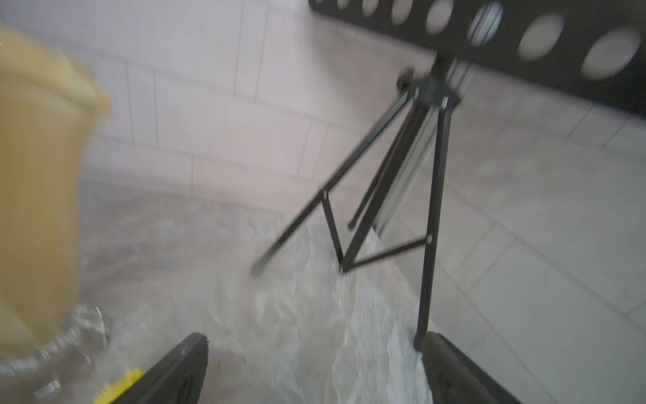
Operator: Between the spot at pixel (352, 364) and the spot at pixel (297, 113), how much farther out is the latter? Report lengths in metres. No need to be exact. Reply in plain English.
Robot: Along the optical axis, the spot at pixel (297, 113) is offset behind the spot at pixel (352, 364) by 0.15 meters.
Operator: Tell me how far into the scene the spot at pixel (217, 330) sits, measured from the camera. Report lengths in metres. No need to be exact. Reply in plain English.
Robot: In this image, the depth of the spot at pixel (217, 330) is roughly 0.27 meters.
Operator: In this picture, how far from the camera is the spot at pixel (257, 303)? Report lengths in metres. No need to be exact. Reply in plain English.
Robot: The spot at pixel (257, 303) appears at a camera distance of 0.31 meters.
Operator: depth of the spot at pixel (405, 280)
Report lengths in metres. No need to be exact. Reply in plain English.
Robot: From the lens, the spot at pixel (405, 280) is about 0.44 meters away.
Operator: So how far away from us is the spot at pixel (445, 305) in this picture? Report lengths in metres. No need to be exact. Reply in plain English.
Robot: The spot at pixel (445, 305) lies at roughly 0.42 meters from the camera.
